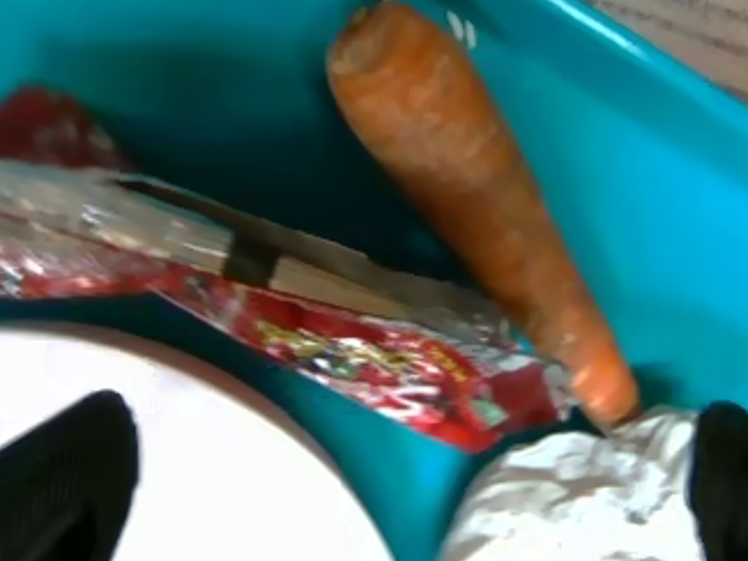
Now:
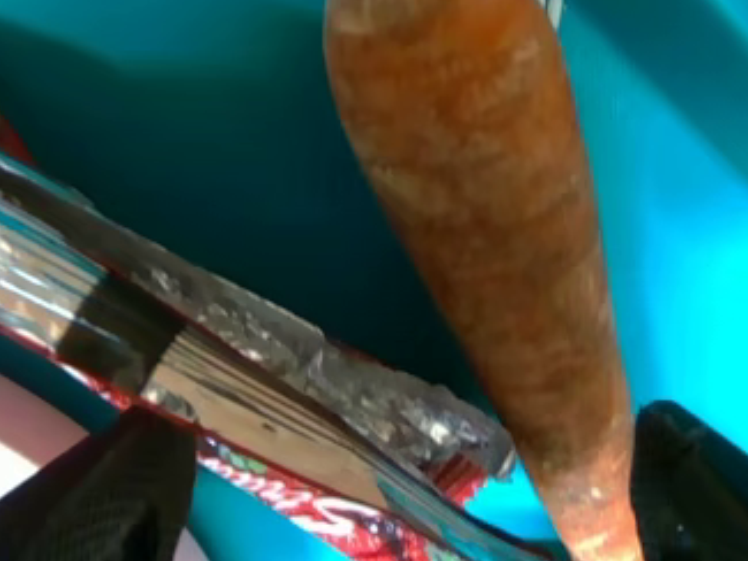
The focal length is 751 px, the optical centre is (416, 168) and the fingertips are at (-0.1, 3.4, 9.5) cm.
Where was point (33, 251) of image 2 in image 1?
[197, 226]
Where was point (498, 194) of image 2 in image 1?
[448, 146]
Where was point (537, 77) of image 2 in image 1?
[452, 75]
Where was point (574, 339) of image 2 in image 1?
[521, 230]
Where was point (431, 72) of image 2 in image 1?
[390, 84]
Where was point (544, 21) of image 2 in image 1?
[452, 43]
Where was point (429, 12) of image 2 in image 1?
[380, 51]
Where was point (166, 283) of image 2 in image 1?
[267, 234]
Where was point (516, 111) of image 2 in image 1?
[444, 96]
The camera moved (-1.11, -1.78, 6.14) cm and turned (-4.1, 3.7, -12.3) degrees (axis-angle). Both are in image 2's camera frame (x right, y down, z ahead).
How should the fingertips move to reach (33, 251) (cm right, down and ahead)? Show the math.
In image 1: (197, 226)
Lens distortion: small
Corrected for the turn = (197, 226) rotated by (4.1, -3.7, 12.3) degrees = (142, 119)
Shift in y = 119 - 251 = -132 px
Pixels from centre = 119 - 168 = -49 px
Depth = (focal length * move down - pixels from centre * move ahead) / shift = (751 * (-1.78) - (-49) * 6.14) / (-132) = (-1336.78 - (-300.86)) / (-132) = -1035.92 / (-132) = 7.8 cm
Right of the camera = (x - centre x) * depth / focal length = (33 - 416) * 7.8 / 751 = -4.0 cm
Down from the camera = (y - centre y) * depth / focal length = (251 - 168) * 7.8 / 751 = 0.9 cm
Offset = (right, down, depth) - fingertips = (-4.0, 0.9, 7.8) - (-0.1, 3.4, 9.5) = (-3.9, -2.5, -1.7) cm
Would closing now pinch that exact spot? no
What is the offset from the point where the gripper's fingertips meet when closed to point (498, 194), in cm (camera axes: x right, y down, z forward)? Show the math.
In image 1: (448, 146)
Lens distortion: small
Corrected for the turn = (448, 146) rotated by (4.1, -3.7, 12.3) degrees = (410, 95)
Shift in y = 95 - 194 = -99 px
Pixels from centre = 95 - 168 = -73 px
Depth = (focal length * move down - pixels from centre * move ahead) / shift = (751 * (-1.78) - (-73) * 6.14) / (-99) = (-1336.78 - (-448.22)) / (-99) = -888.56 / (-99) = 9.0 cm
Right of the camera = (x - centre x) * depth / focal length = (498 - 416) * 9.0 / 751 = 1.0 cm
Down from the camera = (y - centre y) * depth / focal length = (194 - 168) * 9.0 / 751 = 0.3 cm
Offset = (right, down, depth) - fingertips = (1.0, 0.3, 9.0) - (-0.1, 3.4, 9.5) = (1.1, -3.1, -0.5) cm
Would closing now pinch that exact spot? no
